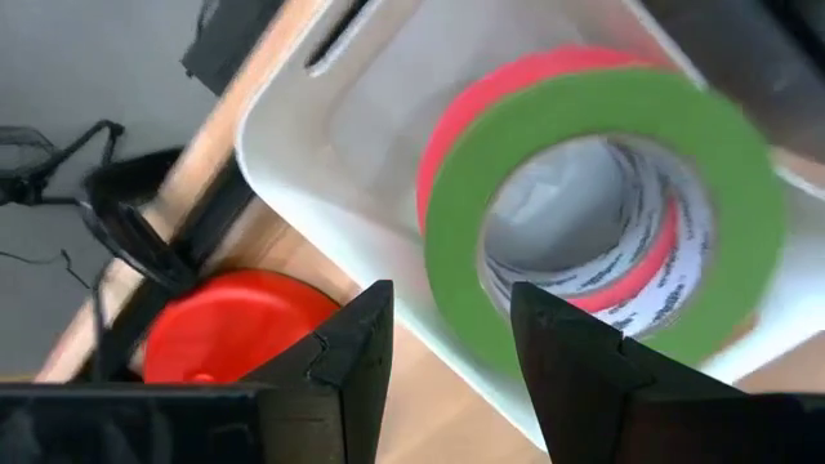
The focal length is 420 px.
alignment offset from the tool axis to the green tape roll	6.2 cm to the right, then 5.0 cm up
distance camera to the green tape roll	12.9 cm
